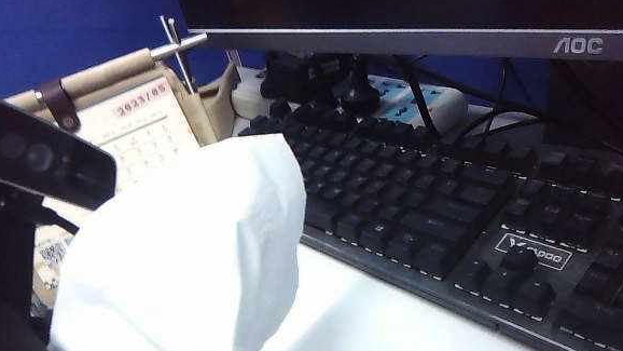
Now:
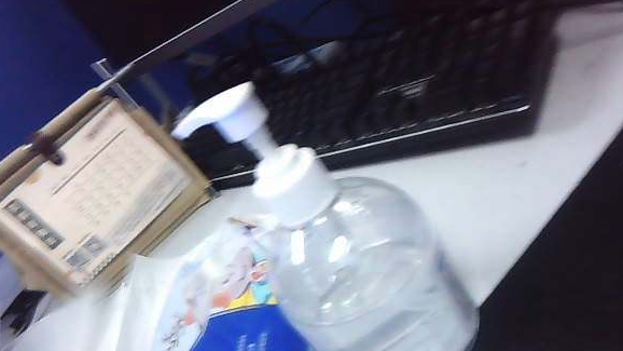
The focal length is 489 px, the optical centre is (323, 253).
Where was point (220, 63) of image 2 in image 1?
[313, 56]
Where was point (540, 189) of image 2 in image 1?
out of view
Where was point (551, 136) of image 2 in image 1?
out of view
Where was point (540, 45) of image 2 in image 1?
out of view
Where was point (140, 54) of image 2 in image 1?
[220, 27]
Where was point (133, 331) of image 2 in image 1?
out of view
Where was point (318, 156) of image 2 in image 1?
[390, 275]
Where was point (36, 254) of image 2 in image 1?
hidden
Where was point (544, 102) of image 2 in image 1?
out of view
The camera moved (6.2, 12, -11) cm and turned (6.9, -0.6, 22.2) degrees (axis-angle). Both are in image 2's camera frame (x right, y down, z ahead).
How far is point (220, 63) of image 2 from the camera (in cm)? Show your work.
Same point in image 1: (313, 56)
Lens distortion: small
Without the rotation = (313, 56) rotated by (-6.9, 0.6, -22.2) degrees = (258, 137)
Parallax in y = 137 - 63 = 74 px
Pixels from centre = 137 - 253 = -116 px
Depth = (focal length * move down - pixels from centre * move ahead) / parallax = (489 * 12 - (-116) * (-11)) / 74 = (5868 - 1276) / 74 = 4592 / 74 = 62.1 cm
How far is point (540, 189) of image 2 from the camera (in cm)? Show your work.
Same point in image 1: out of view, so can't triangulate
Estimated depth ~ 30.1 cm
